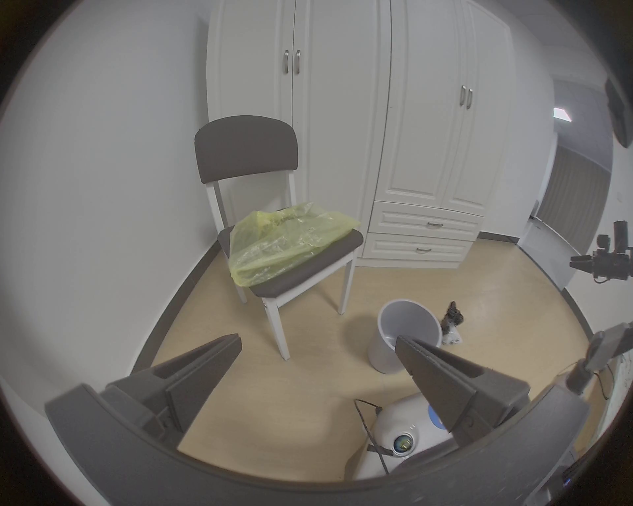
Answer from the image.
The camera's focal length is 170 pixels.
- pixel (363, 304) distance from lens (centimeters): 84
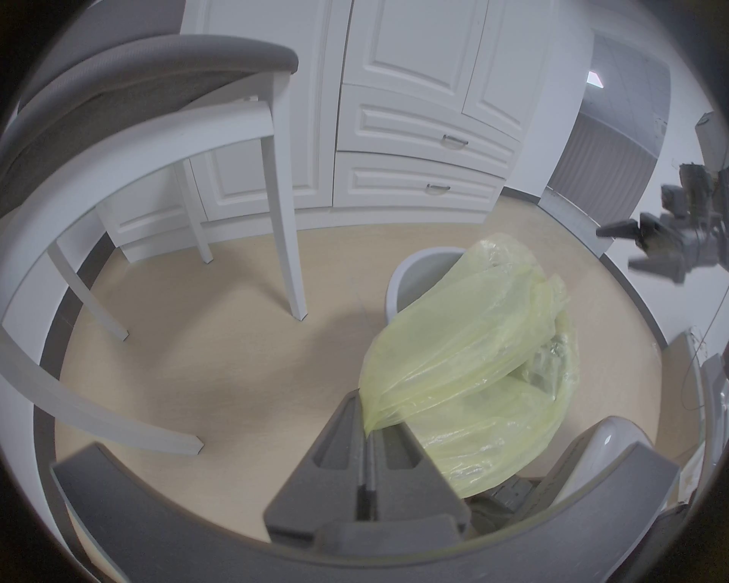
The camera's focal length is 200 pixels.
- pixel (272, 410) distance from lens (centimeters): 29
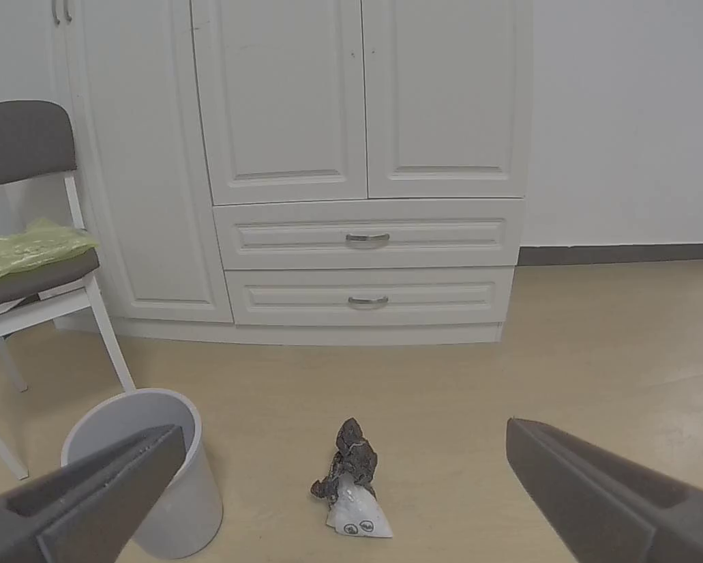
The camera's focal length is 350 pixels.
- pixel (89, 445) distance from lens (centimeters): 48
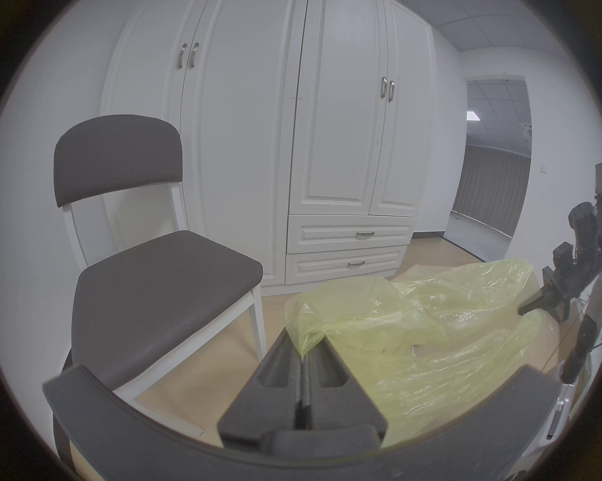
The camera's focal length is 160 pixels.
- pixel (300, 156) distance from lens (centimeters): 56
